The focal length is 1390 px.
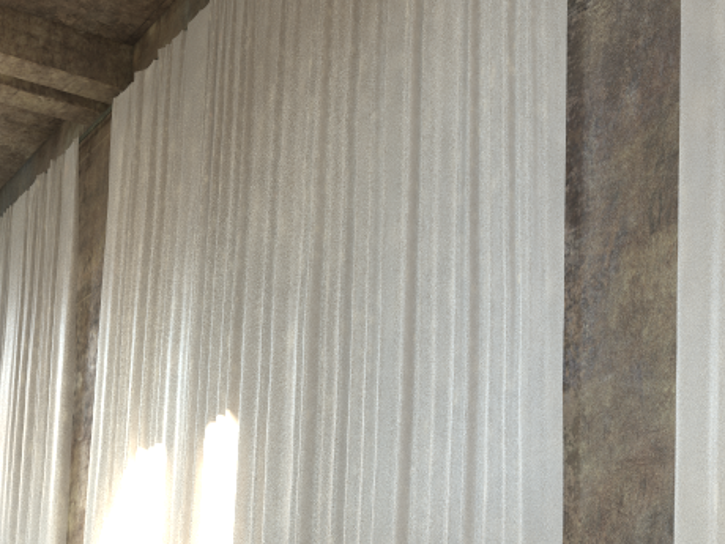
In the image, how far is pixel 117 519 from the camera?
1362 cm

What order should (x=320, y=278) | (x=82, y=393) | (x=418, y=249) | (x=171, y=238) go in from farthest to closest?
(x=82, y=393)
(x=171, y=238)
(x=320, y=278)
(x=418, y=249)

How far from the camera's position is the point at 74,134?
17.6m

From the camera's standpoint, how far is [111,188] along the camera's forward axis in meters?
15.6

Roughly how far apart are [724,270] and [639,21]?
1992 millimetres

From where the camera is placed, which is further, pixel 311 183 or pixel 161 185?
pixel 161 185

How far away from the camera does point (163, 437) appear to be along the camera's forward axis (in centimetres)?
1302

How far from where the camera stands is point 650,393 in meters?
7.72

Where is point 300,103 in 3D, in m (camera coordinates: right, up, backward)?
(-0.52, 1.35, -11.88)

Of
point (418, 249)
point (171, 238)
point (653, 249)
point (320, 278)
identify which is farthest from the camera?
point (171, 238)

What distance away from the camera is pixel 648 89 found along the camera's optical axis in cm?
835

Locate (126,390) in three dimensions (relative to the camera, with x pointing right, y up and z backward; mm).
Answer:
(-2396, -1184, -14060)

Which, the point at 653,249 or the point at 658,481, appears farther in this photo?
the point at 653,249

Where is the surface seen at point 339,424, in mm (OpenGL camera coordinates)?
(-166, -1115, -10204)

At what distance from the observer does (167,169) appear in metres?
14.2

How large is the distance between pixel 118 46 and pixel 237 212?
4383 millimetres

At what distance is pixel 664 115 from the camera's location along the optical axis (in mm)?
8176

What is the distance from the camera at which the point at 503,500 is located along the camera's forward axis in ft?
27.3

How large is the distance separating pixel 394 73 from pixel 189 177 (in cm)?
366

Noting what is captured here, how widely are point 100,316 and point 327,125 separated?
17.1 feet

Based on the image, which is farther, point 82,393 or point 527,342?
point 82,393

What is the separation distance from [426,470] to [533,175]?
200 centimetres

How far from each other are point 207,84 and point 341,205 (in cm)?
334
